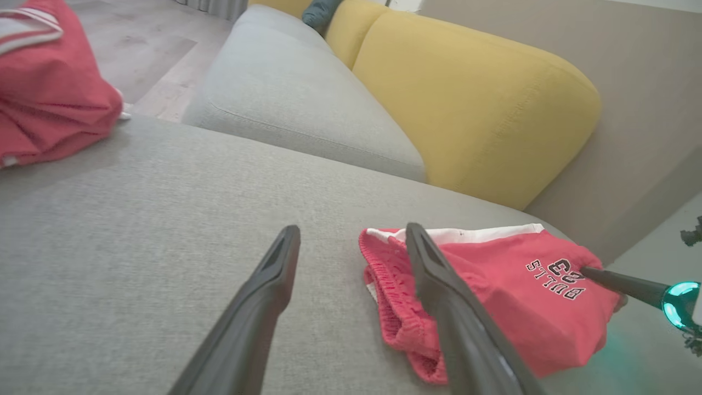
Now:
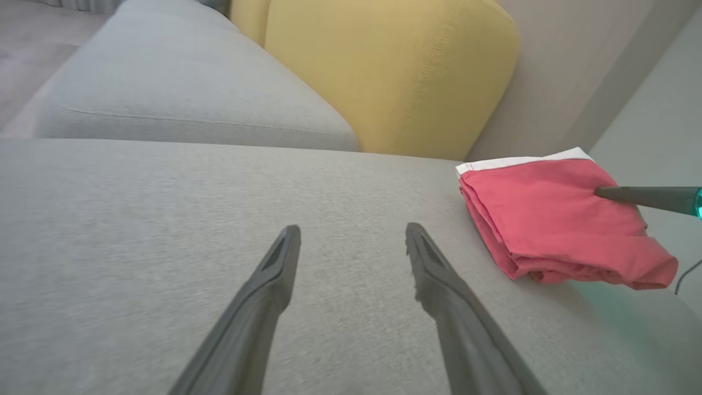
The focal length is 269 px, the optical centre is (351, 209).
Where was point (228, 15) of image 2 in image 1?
[324, 36]
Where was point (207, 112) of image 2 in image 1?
[314, 128]
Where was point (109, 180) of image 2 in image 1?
[270, 175]
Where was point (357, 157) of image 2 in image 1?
[431, 190]
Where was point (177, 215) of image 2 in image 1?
[315, 210]
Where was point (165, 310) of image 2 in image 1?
[316, 270]
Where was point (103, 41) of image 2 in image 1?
[237, 53]
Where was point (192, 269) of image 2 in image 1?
[328, 248]
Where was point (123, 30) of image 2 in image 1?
[250, 45]
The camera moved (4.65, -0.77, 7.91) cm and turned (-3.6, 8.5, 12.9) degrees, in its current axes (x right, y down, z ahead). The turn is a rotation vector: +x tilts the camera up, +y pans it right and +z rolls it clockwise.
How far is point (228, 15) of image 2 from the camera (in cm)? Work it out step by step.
Same point in image 1: (324, 36)
Lens distortion: small
Corrected for the turn = (324, 36) rotated by (3.6, -8.5, -12.9) degrees = (237, 20)
Disparity in x = 237 - 228 = 9 px, too small to triangulate
Depth by eye ~ 185.9 cm
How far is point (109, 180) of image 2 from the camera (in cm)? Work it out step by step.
Same point in image 1: (270, 175)
Lens distortion: too large to triangulate
Depth by eye ~ 20.1 cm
